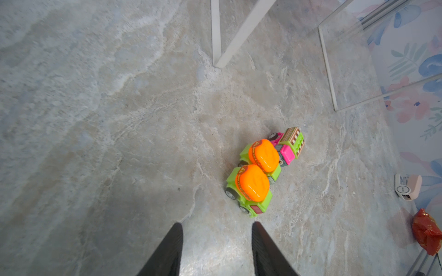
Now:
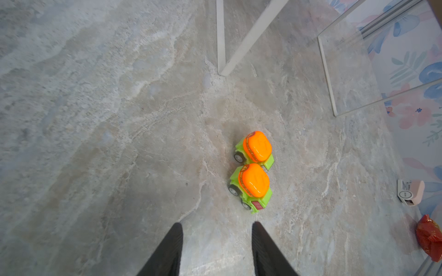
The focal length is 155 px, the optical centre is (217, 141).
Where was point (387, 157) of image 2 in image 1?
[385, 152]
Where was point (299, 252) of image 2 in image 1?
[299, 255]
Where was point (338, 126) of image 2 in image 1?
[338, 121]
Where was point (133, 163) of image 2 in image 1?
[117, 168]
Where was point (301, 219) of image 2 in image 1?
[301, 220]
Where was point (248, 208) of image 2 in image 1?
[247, 212]
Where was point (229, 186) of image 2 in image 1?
[226, 189]
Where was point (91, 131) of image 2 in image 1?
[65, 132]
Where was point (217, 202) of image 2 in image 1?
[213, 207]
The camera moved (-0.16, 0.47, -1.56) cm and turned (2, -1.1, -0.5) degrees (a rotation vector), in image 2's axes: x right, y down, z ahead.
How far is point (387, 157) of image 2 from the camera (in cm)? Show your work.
Same point in image 1: (385, 152)
Lens distortion: small
Corrected for the turn = (385, 152) rotated by (-2, 1.1, 0.5) degrees = (392, 159)
Parallax in x = 392 - 387 = 5 px, too small to triangulate
Estimated depth: about 43.2 cm
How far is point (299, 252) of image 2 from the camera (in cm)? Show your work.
Same point in image 1: (299, 255)
Lens distortion: small, but non-square pixels can throw off triangulation
Estimated depth: about 20.2 cm
